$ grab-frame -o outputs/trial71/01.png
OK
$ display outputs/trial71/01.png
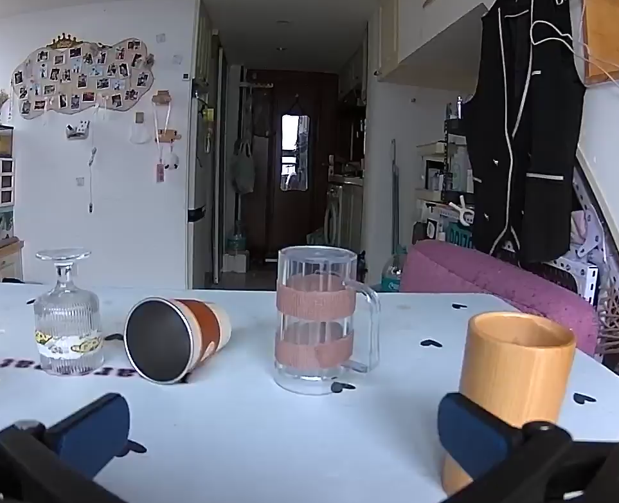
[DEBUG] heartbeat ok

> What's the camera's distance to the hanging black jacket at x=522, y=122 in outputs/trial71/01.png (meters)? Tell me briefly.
It's roughly 0.95 m from the lens.
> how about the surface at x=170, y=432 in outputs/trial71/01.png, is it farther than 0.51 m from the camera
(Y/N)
N.
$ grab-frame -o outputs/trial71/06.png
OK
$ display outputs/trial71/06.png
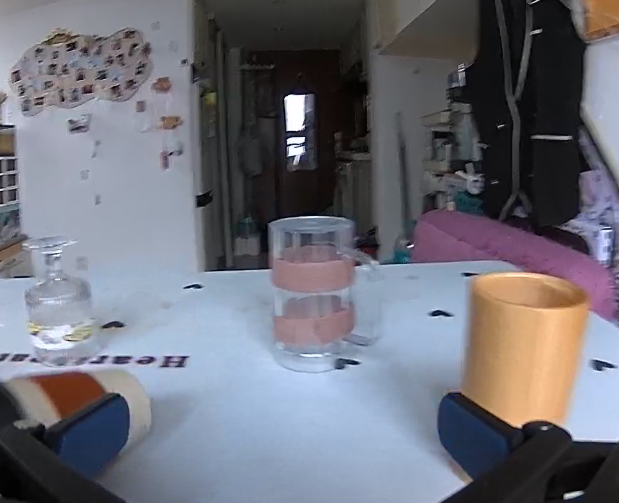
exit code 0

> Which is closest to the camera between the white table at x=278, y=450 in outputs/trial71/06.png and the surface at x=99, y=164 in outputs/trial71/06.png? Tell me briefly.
The white table at x=278, y=450 in outputs/trial71/06.png is the nearer one.
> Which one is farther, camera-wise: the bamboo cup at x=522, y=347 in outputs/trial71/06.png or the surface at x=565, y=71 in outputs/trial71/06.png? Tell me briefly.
The surface at x=565, y=71 in outputs/trial71/06.png, it's more distant.
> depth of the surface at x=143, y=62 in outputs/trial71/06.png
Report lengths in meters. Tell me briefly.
About 2.42 m from the camera.
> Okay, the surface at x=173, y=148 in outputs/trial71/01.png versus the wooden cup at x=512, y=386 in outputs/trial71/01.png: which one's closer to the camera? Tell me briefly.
The wooden cup at x=512, y=386 in outputs/trial71/01.png.
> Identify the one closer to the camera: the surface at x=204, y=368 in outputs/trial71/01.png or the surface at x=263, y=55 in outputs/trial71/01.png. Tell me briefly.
It looks like the surface at x=204, y=368 in outputs/trial71/01.png is nearer.
